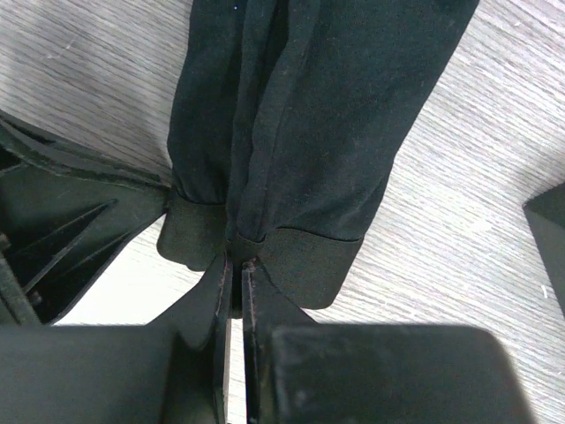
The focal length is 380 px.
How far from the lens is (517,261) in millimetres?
225

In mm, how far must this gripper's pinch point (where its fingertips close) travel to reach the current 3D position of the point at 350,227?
50

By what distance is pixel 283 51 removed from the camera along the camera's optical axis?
0.142 m

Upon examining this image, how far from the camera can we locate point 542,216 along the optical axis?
0.198 meters

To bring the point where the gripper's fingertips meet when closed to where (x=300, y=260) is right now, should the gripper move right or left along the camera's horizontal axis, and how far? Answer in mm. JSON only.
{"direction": "right", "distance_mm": 26}

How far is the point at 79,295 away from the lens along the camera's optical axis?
136 millimetres

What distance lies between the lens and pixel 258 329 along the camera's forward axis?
7.6 cm

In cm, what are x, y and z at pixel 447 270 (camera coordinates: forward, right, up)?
(22.2, 9.1, -3.3)

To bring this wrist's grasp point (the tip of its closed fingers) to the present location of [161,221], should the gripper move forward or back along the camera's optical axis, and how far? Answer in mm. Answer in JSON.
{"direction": "forward", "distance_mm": 40}

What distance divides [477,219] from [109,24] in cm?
20.1

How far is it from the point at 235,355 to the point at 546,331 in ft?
0.627

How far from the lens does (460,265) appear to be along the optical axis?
22.1 centimetres

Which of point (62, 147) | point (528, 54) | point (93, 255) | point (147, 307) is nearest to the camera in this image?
point (62, 147)

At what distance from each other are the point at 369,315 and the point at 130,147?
162 millimetres

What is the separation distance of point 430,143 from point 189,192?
11.7cm

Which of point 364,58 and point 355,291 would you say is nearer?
point 364,58

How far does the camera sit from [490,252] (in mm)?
221

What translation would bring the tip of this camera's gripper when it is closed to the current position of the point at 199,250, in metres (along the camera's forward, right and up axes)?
(0.031, -0.021, 0.002)

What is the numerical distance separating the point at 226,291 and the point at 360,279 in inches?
5.09

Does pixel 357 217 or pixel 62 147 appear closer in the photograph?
pixel 62 147

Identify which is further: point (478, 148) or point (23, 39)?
point (478, 148)

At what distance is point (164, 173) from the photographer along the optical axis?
0.180 metres

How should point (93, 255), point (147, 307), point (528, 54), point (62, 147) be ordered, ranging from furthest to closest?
point (147, 307) → point (528, 54) → point (93, 255) → point (62, 147)

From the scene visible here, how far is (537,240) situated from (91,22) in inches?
9.59

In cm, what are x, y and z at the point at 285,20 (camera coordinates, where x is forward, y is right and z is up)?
(14.3, 0.1, 7.1)

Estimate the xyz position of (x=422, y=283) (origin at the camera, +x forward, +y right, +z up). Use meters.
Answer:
(0.223, 0.078, -0.040)

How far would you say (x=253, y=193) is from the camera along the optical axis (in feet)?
0.429
